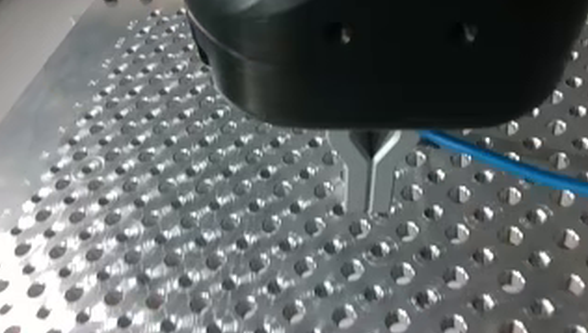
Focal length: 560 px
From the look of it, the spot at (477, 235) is 223 mm from the camera.
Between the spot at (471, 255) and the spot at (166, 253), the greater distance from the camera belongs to the spot at (166, 253).
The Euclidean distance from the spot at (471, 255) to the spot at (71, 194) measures 200 mm.
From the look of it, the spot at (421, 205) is 239 mm from the camera.
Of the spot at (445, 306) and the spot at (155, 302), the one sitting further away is the spot at (155, 302).
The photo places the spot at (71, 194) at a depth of 296 mm.
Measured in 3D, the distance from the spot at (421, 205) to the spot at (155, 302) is 119 mm.
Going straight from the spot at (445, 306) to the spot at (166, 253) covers 123 mm.
